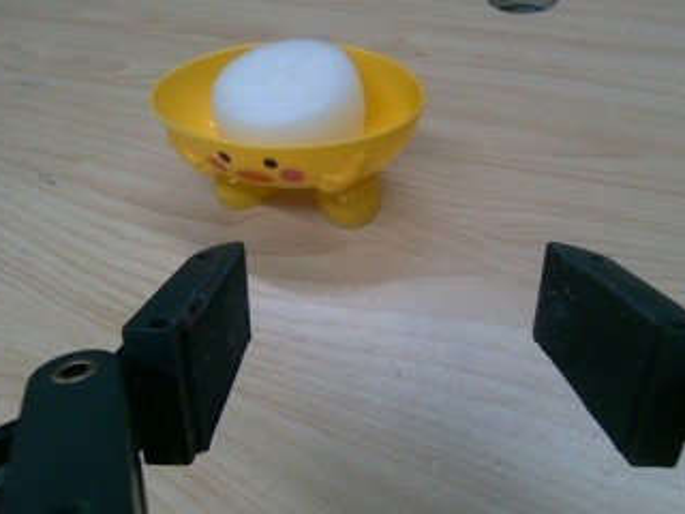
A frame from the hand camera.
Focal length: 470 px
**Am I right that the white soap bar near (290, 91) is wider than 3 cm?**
yes

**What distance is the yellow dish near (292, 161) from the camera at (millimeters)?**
182 mm

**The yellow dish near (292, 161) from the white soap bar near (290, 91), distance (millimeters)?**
30 mm

